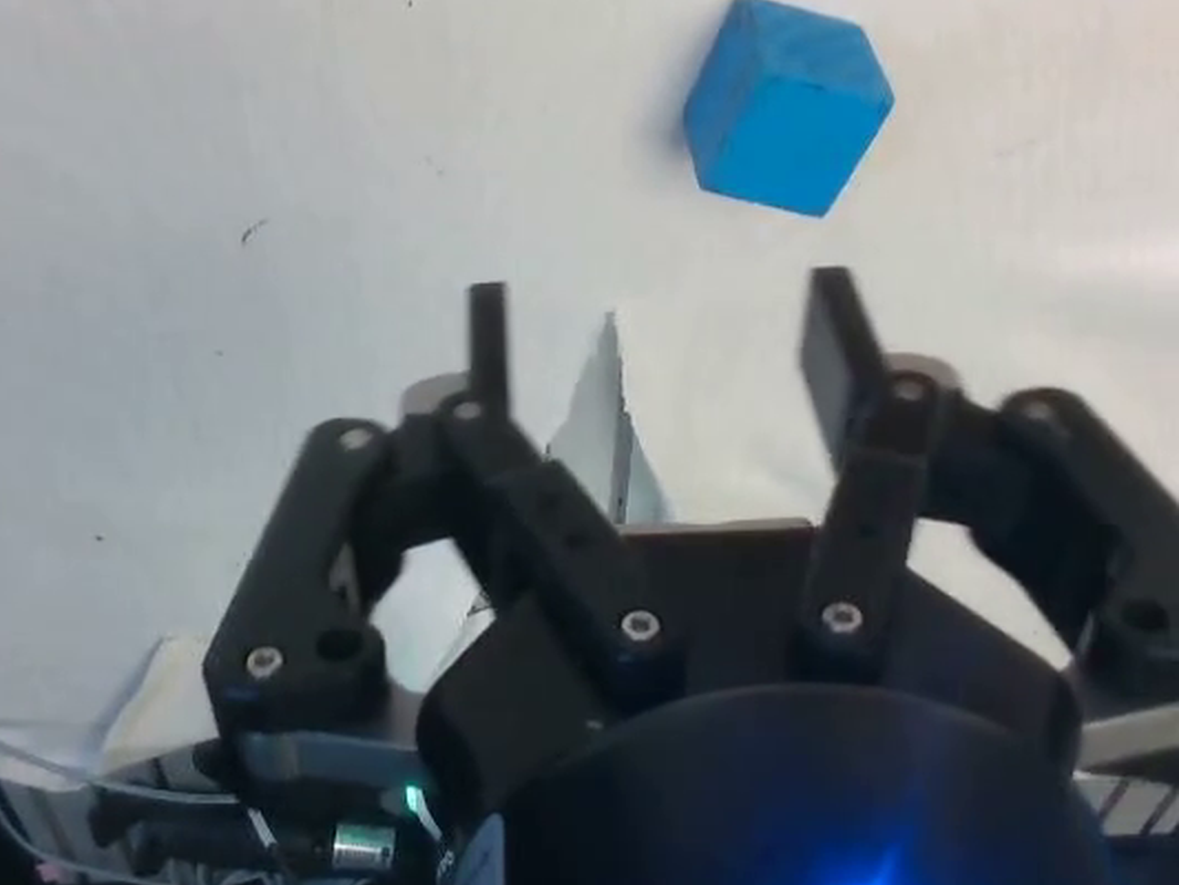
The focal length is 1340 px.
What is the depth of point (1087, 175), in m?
0.53
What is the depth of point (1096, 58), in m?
0.49
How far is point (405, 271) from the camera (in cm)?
55.7
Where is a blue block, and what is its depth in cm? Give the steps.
Position in the image: (788, 102)
Edge pixels: (761, 204), (813, 12)
Apparent size = √((813 − 761)² + (204 − 12)²) = 199 px
Physical size ≈ 6.8 cm
Depth = focal length × physical size / apparent size = 1340 × 6.8 / 199 = 45.8 cm
